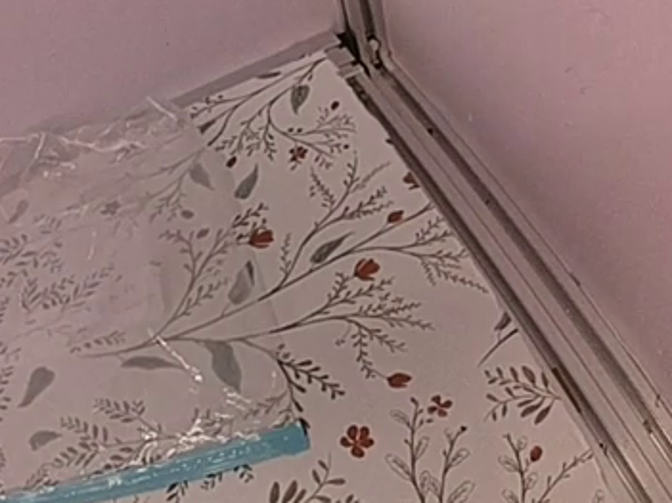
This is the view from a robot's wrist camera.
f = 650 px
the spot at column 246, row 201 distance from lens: 0.435 m
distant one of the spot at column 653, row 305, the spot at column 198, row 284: The spot at column 198, row 284
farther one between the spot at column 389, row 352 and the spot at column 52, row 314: The spot at column 52, row 314
